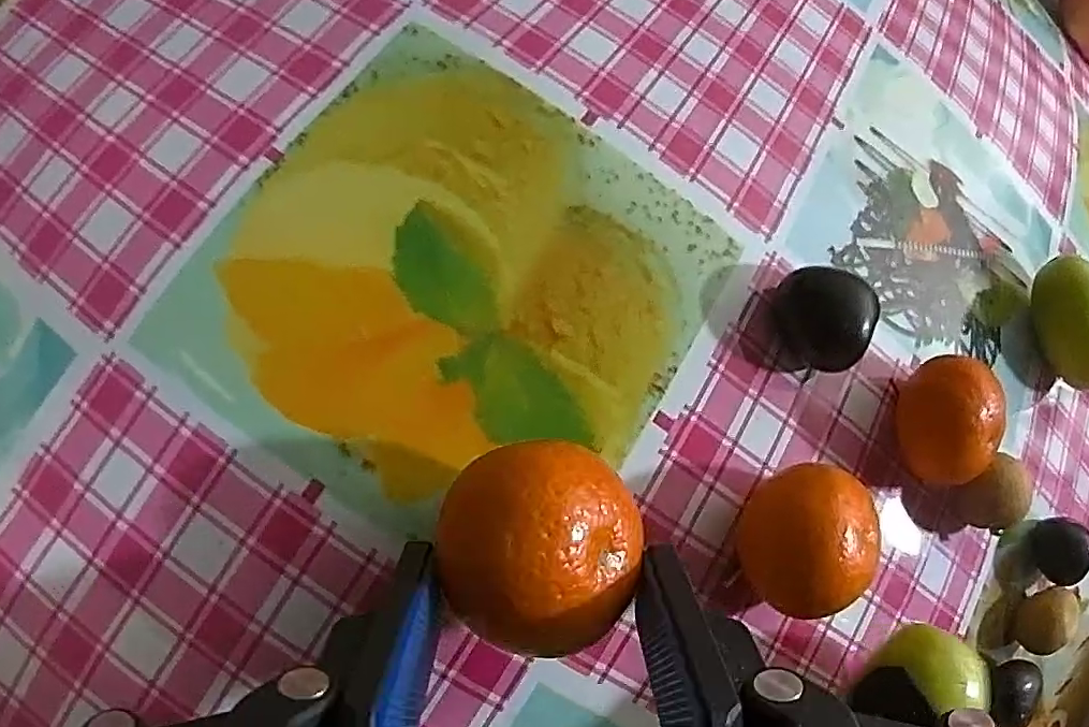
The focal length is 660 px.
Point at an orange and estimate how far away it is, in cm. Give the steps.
Location: (541, 538)
Opposite edges: (539, 440), (539, 655)
Size in the image = 655 − 440 = 215 px
True size ≈ 3.7 cm
Depth = focal length × true size ÷ size in the image = 660 × 3.7 ÷ 215 = 11.4 cm
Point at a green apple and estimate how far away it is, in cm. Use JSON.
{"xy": [940, 664], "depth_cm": 12.7}
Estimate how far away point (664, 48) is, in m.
0.179
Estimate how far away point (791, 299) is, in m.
0.156
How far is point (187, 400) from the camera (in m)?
0.132
